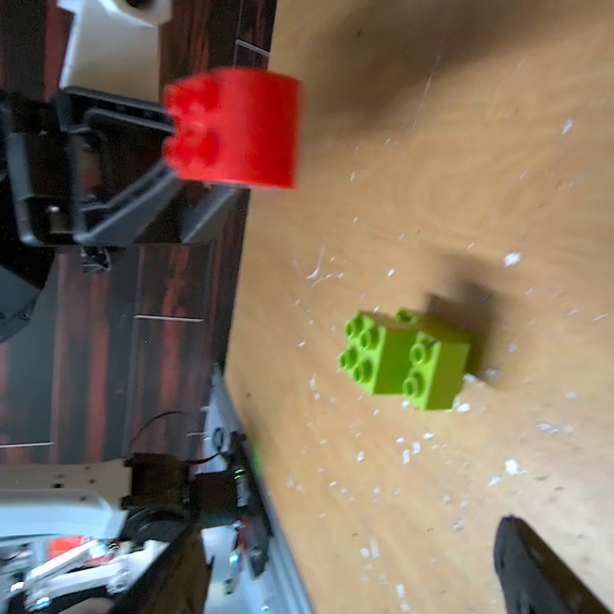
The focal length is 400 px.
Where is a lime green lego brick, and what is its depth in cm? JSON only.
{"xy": [433, 383], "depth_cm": 18.2}
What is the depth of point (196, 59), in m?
0.641
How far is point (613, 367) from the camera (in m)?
0.149
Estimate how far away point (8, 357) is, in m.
0.651
